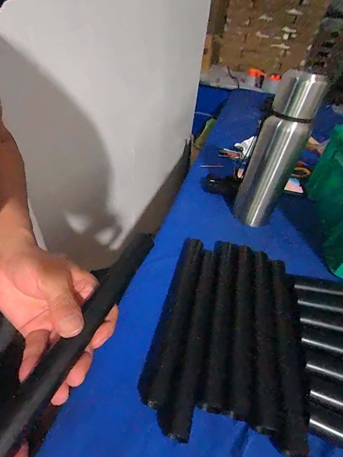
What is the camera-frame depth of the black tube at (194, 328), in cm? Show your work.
Edges: (201, 242), (167, 436)
Actual span across the view ≈ 24.0 cm
Apparent span = sqrt((201 - 167)^2 + (436 - 242)^2) = 197 px
Focal length ≈ 240 px
Distance = focal length * actual span / apparent span = 240 * 24.0 / 197 = 29.2 cm
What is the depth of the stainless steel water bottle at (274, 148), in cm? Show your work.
Edges: (310, 73), (246, 225)
Actual span across the view ≈ 25.7 cm
Apparent span = sqrt((310 - 246)^2 + (225 - 73)^2) = 165 px
Distance = focal length * actual span / apparent span = 240 * 25.7 / 165 = 37.4 cm
